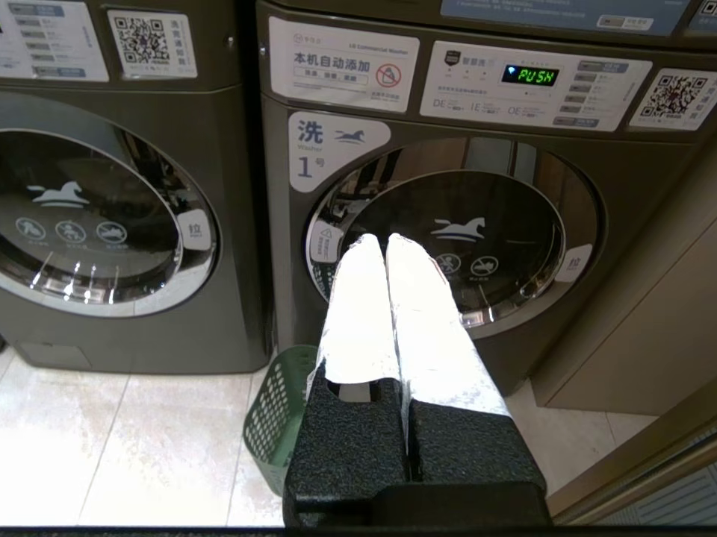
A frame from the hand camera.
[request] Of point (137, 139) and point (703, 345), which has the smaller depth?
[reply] Point (137, 139).
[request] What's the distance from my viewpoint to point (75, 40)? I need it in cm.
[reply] 61.1 cm.
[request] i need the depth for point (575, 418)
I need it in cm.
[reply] 135.6 cm.
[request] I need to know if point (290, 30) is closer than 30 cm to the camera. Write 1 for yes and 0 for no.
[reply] 0
